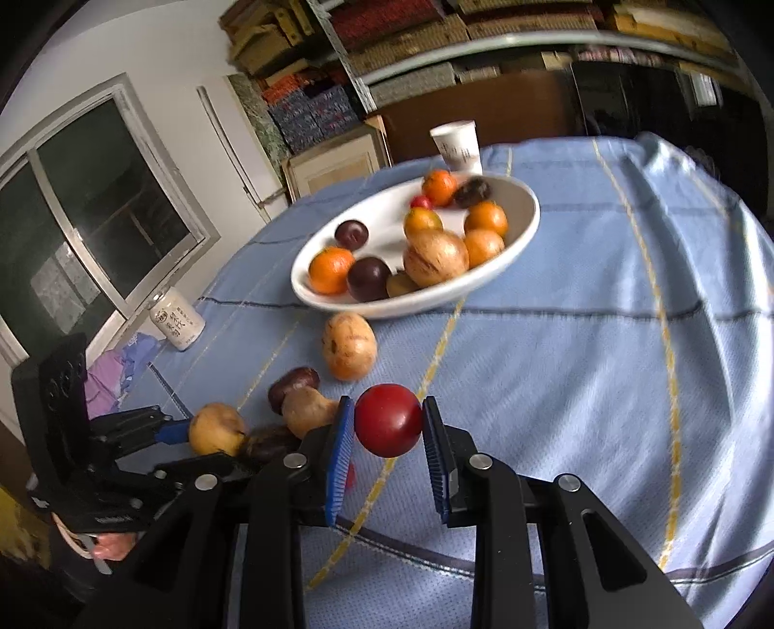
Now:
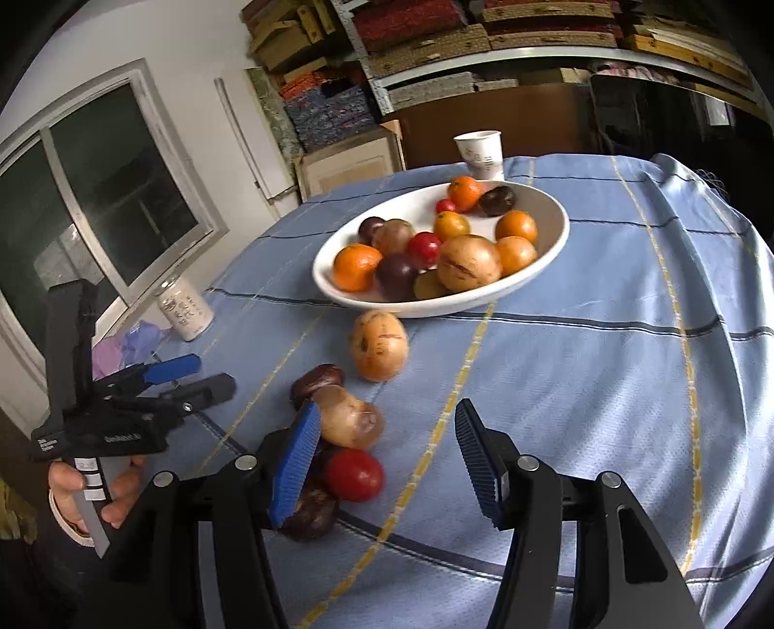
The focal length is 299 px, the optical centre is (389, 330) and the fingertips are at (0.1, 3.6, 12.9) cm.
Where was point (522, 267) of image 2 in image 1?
[489, 259]
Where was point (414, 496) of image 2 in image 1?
[383, 491]
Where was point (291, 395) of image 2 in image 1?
[269, 399]
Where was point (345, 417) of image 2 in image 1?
[313, 418]
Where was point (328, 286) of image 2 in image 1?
[304, 291]
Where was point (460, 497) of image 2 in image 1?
[426, 492]
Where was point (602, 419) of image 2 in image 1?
[572, 412]
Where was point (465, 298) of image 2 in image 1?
[432, 295]
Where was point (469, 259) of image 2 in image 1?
[436, 255]
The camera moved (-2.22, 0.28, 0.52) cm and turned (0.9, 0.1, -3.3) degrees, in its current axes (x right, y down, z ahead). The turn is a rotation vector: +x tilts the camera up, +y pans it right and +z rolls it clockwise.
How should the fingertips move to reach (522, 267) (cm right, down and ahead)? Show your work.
Match in image 1: (489, 259)
Lens distortion: too large to triangulate
Estimated depth ~ 19.6 cm
Right of the camera ~ 9.6 cm
Down from the camera ~ -4.5 cm
From the fingertips = (right, down, depth) - fingertips = (9.6, -4.5, 19.6) - (0.1, 3.6, 12.9) = (9.5, -8.1, 6.7) cm
Between the fingers? no
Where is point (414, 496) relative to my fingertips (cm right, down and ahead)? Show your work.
Match in image 1: (383, 491)
Lens distortion: too large to triangulate
Estimated depth ~ 13.9 cm
Right of the camera ~ 1.3 cm
Down from the camera ~ 8.7 cm
From the fingertips = (right, down, depth) - fingertips = (1.3, 8.7, 13.9) - (0.1, 3.6, 12.9) = (1.2, 5.1, 1.0) cm
Between the fingers? no
